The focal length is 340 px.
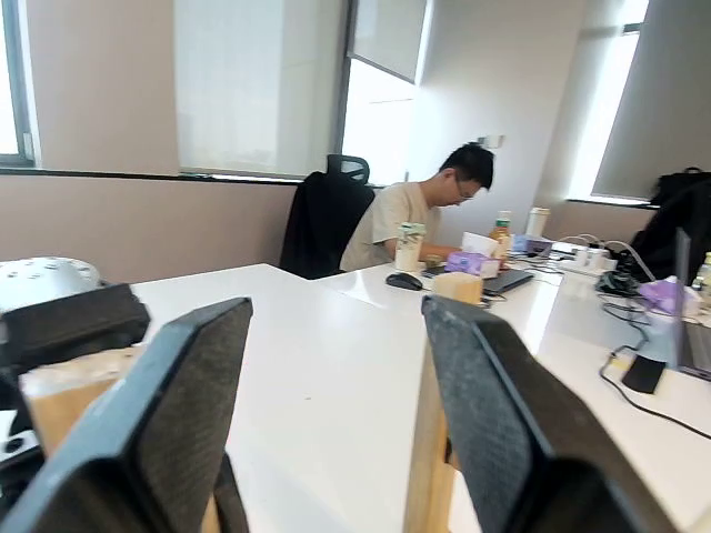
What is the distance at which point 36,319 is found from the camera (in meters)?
0.12

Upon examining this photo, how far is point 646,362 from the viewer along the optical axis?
512 mm

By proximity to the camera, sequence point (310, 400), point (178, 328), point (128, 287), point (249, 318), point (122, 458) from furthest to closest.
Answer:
point (310, 400) > point (128, 287) > point (249, 318) > point (178, 328) > point (122, 458)

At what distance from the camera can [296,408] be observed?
0.38 metres

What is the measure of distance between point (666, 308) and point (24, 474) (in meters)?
1.07

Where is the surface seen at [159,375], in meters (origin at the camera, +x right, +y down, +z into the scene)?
(-0.035, 0.016, 0.061)

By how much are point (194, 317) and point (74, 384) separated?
0.208 ft

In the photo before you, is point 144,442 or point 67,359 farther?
point 67,359

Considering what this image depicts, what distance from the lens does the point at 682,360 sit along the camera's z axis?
526mm

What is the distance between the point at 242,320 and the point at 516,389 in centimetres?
7.0

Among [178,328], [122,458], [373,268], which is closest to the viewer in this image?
[122,458]

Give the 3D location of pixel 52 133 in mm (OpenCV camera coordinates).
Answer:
(-941, -482, 1054)

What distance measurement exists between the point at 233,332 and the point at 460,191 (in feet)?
4.24

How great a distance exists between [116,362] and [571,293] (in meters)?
0.94

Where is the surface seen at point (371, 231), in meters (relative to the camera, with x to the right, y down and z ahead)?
(0.075, -0.195, 1.200)

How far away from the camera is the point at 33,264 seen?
0.537 ft

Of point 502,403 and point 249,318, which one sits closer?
point 502,403

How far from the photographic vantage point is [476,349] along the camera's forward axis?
2.68 inches

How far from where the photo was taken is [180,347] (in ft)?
0.22

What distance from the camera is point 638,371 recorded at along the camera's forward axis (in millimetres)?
488

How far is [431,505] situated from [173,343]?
0.463 ft

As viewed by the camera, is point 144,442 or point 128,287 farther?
point 128,287

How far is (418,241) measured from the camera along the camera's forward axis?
846 millimetres
